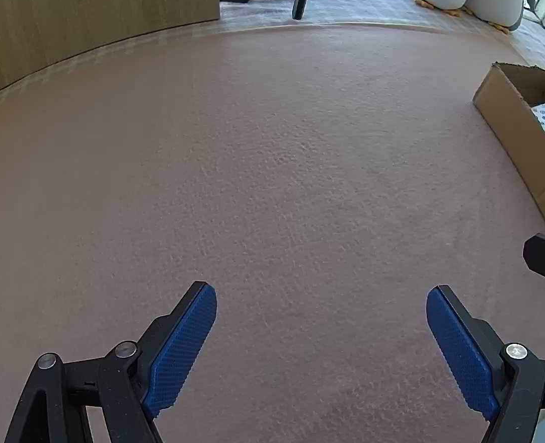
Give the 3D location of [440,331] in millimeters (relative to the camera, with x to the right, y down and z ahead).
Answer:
(55, 38, 89)

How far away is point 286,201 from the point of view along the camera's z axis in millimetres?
244

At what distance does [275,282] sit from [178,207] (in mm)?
96

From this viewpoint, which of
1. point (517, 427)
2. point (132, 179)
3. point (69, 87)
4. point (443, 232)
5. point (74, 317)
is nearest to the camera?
point (517, 427)

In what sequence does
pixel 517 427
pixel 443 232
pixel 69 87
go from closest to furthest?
pixel 517 427 < pixel 443 232 < pixel 69 87

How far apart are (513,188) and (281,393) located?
0.296 meters

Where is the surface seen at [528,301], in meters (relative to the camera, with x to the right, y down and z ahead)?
(0.221, 0.078, 0.199)

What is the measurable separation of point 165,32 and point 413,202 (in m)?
0.388

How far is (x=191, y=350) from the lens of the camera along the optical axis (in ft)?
0.302

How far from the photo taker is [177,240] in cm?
22.9

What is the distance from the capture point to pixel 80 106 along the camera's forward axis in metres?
0.297

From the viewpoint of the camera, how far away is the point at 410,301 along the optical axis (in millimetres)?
207

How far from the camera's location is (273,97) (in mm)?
295

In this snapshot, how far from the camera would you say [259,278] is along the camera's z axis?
0.217 metres

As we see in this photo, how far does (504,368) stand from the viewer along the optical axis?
0.058 meters

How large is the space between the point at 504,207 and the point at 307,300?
215mm

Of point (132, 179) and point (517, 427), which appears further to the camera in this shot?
point (132, 179)

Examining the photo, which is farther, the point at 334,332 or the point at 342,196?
the point at 342,196

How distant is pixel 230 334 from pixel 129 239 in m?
0.108

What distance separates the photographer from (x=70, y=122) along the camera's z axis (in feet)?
0.938

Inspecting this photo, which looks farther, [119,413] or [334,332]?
[334,332]

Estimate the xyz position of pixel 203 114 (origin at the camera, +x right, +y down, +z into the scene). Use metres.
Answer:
(-0.070, -0.102, 0.285)

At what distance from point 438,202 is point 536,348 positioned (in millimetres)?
167
